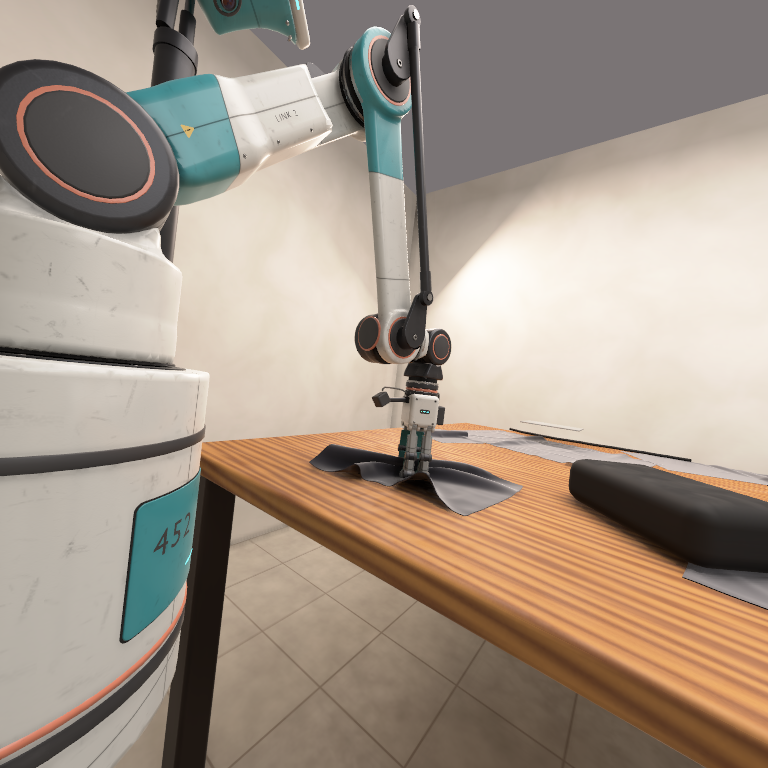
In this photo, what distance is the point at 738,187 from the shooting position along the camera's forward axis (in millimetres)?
1563

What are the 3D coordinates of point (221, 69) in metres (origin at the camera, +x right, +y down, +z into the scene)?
(-0.705, -1.365, 1.427)

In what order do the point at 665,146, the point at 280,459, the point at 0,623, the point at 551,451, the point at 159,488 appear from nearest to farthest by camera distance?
the point at 0,623 → the point at 159,488 → the point at 280,459 → the point at 551,451 → the point at 665,146

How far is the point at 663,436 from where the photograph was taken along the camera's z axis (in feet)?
5.47

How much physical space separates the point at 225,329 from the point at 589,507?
5.078 feet

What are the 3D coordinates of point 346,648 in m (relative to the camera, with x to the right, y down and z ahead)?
(-0.128, 0.903, 1.122)

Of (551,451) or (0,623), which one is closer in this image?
(0,623)

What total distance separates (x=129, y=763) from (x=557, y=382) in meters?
2.21

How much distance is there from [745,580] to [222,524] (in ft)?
2.69

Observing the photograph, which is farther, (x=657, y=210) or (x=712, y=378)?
(x=657, y=210)

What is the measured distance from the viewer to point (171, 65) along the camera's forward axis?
48.2 cm

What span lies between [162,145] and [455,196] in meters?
2.58

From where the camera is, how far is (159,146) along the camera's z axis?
29.6 centimetres

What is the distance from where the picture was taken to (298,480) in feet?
1.79

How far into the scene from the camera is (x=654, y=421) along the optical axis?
5.553 ft

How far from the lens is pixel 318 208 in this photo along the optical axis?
1.91m

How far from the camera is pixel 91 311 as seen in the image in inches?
10.35

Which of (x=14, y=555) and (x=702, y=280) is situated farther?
(x=702, y=280)

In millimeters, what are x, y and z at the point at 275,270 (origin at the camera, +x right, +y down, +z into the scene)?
(-570, -596, 1727)

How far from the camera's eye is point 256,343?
5.515ft

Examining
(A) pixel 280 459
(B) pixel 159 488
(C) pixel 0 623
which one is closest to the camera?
(C) pixel 0 623

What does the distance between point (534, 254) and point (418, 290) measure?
0.86 meters

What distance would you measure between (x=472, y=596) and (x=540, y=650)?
0.06m
